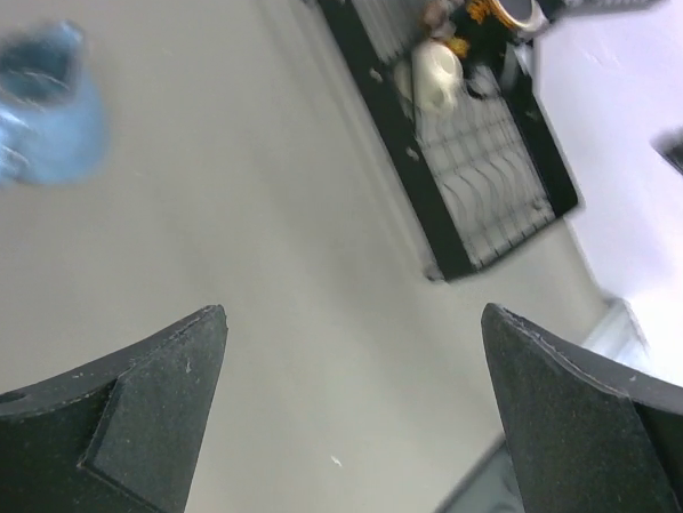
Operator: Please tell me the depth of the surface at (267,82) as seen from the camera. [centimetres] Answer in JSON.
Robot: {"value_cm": 47.9}
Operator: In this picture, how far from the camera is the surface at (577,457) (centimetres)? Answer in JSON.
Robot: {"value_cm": 8.4}
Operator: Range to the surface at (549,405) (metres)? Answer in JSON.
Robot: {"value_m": 0.096}
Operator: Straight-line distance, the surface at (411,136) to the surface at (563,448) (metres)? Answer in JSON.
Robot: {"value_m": 0.442}
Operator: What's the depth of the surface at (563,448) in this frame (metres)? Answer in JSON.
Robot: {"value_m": 0.090}
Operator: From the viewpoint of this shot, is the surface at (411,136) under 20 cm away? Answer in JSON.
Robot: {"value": false}
